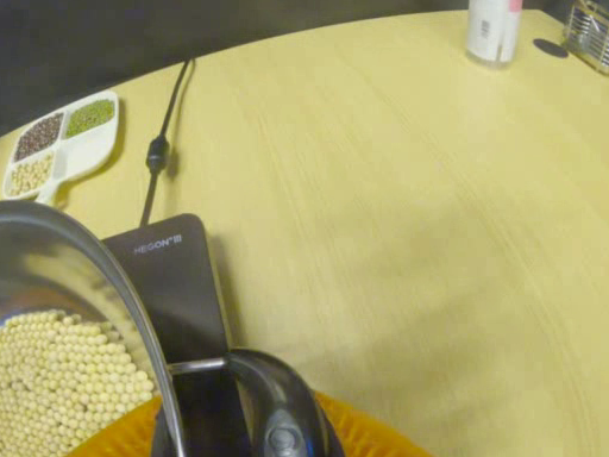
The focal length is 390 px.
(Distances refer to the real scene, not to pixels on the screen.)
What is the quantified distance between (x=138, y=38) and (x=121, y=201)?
26.3 cm

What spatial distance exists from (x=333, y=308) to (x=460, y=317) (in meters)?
0.089

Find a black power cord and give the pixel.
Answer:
(163, 146)

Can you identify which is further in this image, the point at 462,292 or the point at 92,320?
the point at 462,292

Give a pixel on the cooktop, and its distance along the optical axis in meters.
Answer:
[175, 270], 0.224 meters

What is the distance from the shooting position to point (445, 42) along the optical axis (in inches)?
16.81

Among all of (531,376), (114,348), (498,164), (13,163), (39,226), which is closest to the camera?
(39,226)

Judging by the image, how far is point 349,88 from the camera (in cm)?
38.4

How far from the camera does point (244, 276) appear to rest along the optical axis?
27.5 cm

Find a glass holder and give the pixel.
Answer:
(598, 37)

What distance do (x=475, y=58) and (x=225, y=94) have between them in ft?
1.012

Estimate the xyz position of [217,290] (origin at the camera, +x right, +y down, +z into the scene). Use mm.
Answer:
(-51, 42, 217)

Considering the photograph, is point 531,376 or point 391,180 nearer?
point 531,376

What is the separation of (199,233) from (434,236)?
171 mm

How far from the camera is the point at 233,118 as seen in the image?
37.6 centimetres

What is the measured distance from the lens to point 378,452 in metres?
0.091

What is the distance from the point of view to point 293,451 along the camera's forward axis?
8.4 centimetres

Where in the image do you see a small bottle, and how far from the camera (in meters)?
(496,4), 0.303 meters

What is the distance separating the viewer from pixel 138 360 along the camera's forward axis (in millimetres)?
174

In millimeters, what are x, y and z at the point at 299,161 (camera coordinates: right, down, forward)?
(-4, -67, 332)

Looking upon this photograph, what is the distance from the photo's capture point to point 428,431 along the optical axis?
19.7cm
